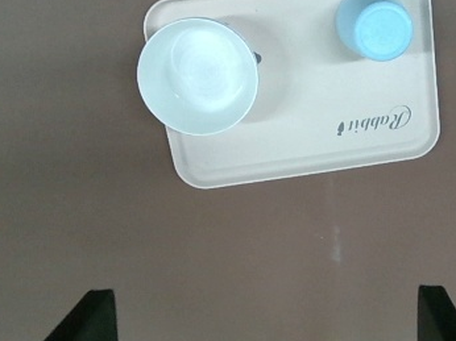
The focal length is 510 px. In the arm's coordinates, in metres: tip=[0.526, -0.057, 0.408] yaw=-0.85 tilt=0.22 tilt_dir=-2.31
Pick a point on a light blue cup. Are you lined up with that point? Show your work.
Light blue cup: pixel (372, 23)
Where the gripper would land: (283, 48)
Error right in the picture ≈ 0.084 m
Error up in the picture ≈ 0.039 m
Picture right, in the arm's axes = (cos(yaw), sin(yaw)) = (cos(-0.85), sin(-0.85)) = (0.660, -0.751)
Picture up, in the arm's axes = (-sin(yaw), cos(yaw)) = (0.751, 0.660)
Move = error right · picture right + error up · picture up = 0.084 · (0.660, -0.751) + 0.039 · (0.751, 0.660) = (0.085, -0.037) m
New position = tip + move = (0.526, -0.057) + (0.085, -0.037) = (0.611, -0.094) m
Length of the move = √(0.085² + (-0.037)²) = 0.093 m
Lined up (within 0.02 m)? 0.093 ≥ 0.02, so no
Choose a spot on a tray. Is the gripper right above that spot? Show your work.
Tray: pixel (331, 111)
Where the gripper would land: (283, 48)
Error right in the picture ≈ 0.054 m
Error up in the picture ≈ -0.074 m
Picture right, in the arm's axes = (cos(yaw), sin(yaw)) = (cos(-0.85), sin(-0.85)) = (0.660, -0.751)
Picture up, in the arm's axes = (-sin(yaw), cos(yaw)) = (0.751, 0.660)
Move = error right · picture right + error up · picture up = 0.054 · (0.660, -0.751) + (-0.074) · (0.751, 0.660) = (-0.020, -0.089) m
New position = tip + move = (0.526, -0.057) + (-0.020, -0.089) = (0.506, -0.146) m
Length of the move = √((-0.020)² + (-0.089)²) = 0.091 m
Lined up (within 0.02 m)? 0.091 ≥ 0.02, so no
